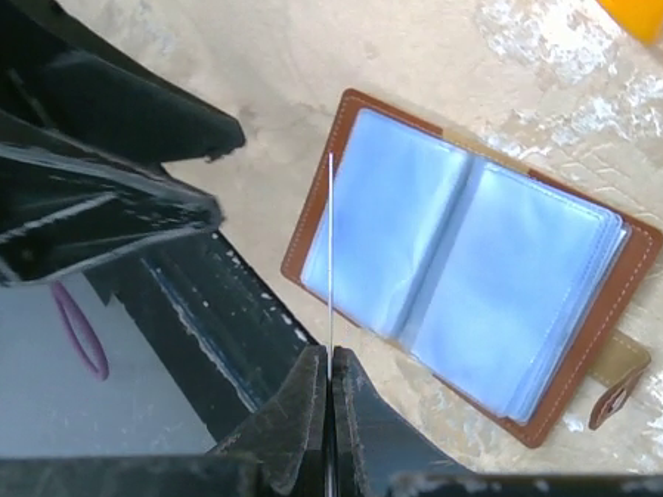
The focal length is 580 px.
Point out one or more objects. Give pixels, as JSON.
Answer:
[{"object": "card", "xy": [331, 251]}]

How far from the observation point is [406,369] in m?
0.282

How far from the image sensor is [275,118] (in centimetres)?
33.2

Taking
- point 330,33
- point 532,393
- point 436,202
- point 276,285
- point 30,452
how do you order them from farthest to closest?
point 30,452 → point 276,285 → point 330,33 → point 436,202 → point 532,393

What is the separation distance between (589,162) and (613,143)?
0.011 metres

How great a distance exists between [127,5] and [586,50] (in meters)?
0.328

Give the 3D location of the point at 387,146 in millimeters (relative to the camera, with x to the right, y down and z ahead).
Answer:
(26, -46, 270)

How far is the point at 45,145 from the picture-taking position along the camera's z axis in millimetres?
186

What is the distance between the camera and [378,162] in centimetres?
27.3

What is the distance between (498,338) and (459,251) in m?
0.040

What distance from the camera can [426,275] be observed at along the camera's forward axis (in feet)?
0.852

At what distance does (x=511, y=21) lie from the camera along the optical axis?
24.1cm

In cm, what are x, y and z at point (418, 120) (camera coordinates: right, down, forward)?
(3.9, -5.8, 26.6)

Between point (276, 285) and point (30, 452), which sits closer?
point (276, 285)

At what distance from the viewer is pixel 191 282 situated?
0.387 m

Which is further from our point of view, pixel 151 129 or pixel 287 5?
pixel 287 5

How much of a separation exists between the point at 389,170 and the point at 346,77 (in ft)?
0.198

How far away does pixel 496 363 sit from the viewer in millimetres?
239
